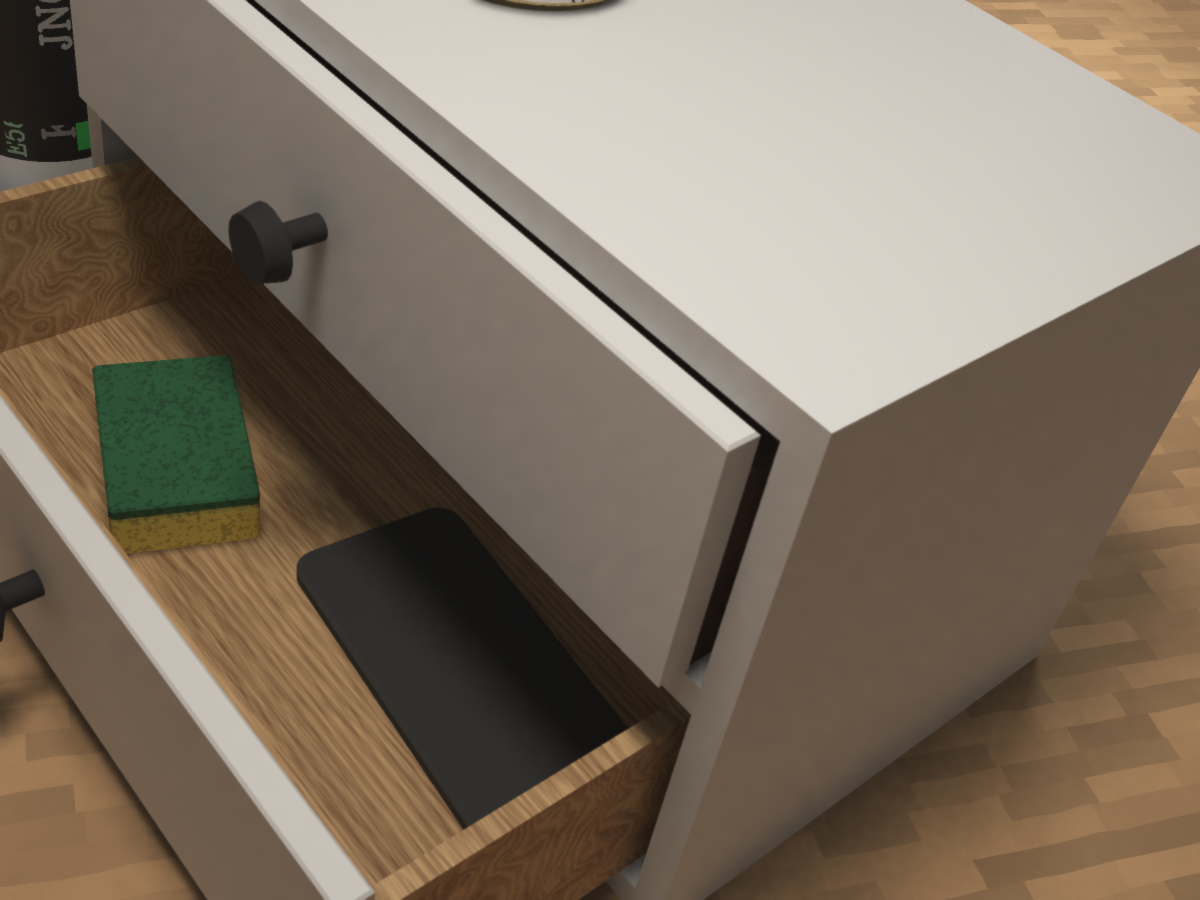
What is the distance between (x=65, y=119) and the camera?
2.355ft

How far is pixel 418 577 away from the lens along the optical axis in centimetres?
58.5

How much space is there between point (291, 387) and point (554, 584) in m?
0.16

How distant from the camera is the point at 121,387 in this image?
2.010 ft

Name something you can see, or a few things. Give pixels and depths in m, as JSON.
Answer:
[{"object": "sponge", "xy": [175, 454], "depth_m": 0.588}]

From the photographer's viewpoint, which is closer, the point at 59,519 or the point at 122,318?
the point at 59,519

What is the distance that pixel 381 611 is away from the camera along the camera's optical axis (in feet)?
1.87

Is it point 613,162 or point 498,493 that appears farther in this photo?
point 498,493

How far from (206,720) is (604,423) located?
144 millimetres

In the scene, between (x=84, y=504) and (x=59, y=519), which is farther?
(x=84, y=504)

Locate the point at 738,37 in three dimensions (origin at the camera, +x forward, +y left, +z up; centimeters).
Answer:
(50.0, -4.8, 14.3)

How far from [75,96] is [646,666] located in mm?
462

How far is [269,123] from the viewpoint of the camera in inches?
19.30

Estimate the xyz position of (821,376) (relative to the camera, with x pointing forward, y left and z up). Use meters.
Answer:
(0.365, -0.056, 0.019)

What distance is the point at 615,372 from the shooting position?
388 millimetres

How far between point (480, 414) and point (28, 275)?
0.30m

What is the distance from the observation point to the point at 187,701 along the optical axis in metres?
0.42

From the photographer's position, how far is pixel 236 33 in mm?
486
